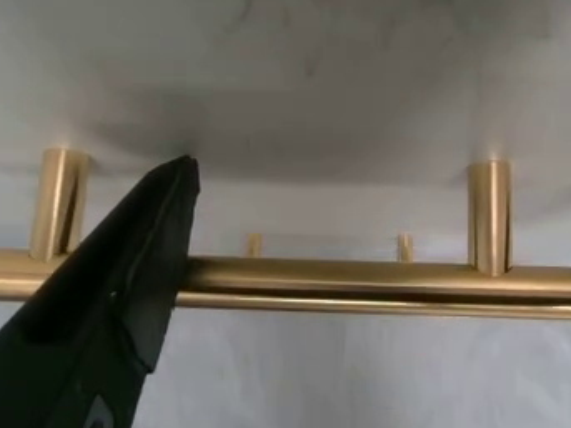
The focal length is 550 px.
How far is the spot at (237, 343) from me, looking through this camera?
The spot at (237, 343) sits about 55.2cm away.

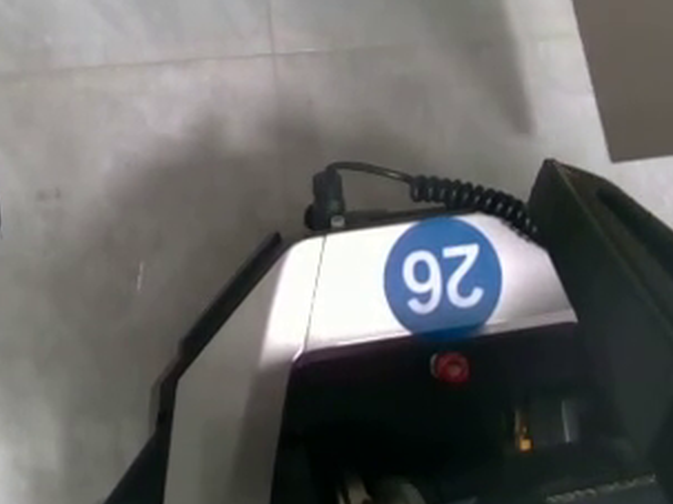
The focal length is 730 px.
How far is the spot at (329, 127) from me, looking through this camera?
The spot at (329, 127) sits about 82.1cm away.

